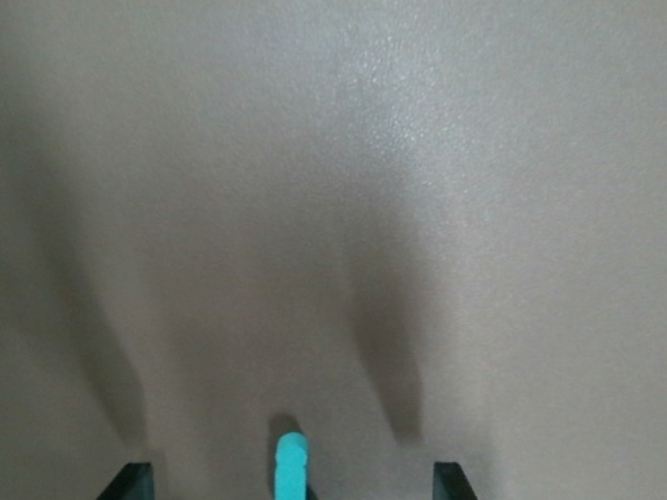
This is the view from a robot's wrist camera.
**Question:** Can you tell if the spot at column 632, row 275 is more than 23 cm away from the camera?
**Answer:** no

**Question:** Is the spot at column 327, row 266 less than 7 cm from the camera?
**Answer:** no

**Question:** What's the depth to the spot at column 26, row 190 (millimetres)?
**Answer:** 149 mm

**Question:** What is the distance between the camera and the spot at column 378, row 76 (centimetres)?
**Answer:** 14.7 cm

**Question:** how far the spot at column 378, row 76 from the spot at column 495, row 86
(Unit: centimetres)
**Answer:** 3.2 cm

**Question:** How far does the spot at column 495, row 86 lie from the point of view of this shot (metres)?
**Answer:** 0.148 m

